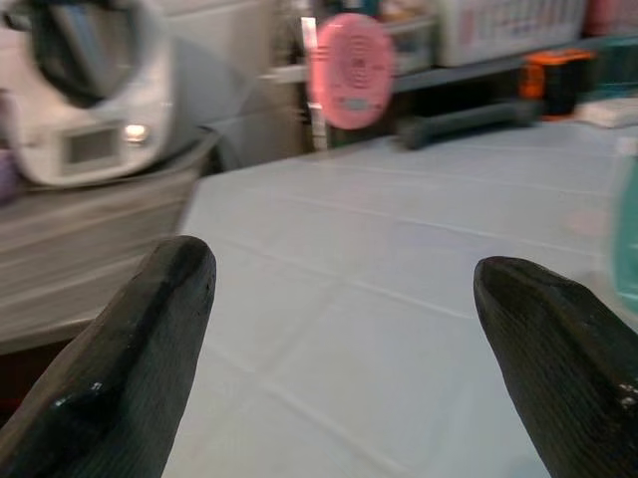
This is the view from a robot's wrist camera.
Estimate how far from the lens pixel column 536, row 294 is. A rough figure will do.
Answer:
The distance from the camera to pixel column 536, row 294 is 77 mm.
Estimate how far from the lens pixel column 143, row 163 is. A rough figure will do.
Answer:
The distance from the camera to pixel column 143, row 163 is 679 mm.
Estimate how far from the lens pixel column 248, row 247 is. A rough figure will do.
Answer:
The distance from the camera to pixel column 248, row 247 is 403 mm.
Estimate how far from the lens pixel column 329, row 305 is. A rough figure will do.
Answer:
The distance from the camera to pixel column 329, row 305 is 296 mm.
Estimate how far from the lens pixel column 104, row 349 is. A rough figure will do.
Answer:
The distance from the camera to pixel column 104, row 349 is 60 mm.
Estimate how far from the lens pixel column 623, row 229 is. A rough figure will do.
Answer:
The distance from the camera to pixel column 623, row 229 is 201 mm.
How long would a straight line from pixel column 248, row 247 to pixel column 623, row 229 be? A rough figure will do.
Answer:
distance from pixel column 248, row 247 to pixel column 623, row 229 is roughly 302 mm
